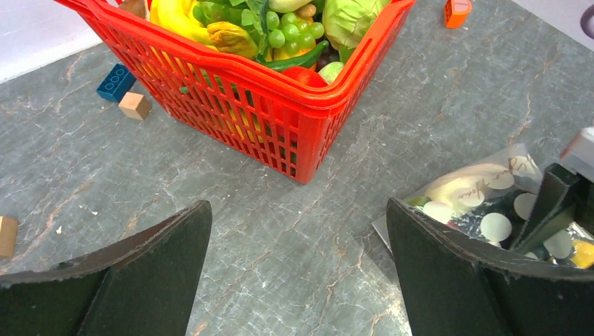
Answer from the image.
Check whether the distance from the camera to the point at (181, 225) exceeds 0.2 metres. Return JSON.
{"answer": false}
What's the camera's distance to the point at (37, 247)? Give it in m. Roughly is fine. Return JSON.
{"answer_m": 0.40}
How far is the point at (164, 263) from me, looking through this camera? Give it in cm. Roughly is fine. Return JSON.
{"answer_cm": 10}
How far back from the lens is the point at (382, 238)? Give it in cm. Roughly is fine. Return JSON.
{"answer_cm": 40}
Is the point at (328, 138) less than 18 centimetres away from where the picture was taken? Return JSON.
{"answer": false}
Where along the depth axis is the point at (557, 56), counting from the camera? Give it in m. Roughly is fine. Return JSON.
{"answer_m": 0.56}
